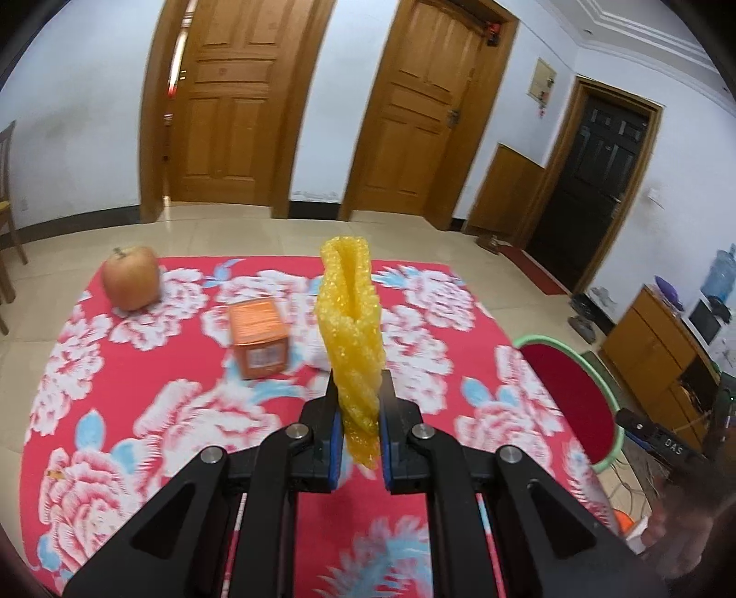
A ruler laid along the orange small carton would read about 7cm.
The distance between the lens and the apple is 20cm.
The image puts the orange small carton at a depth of 20cm.
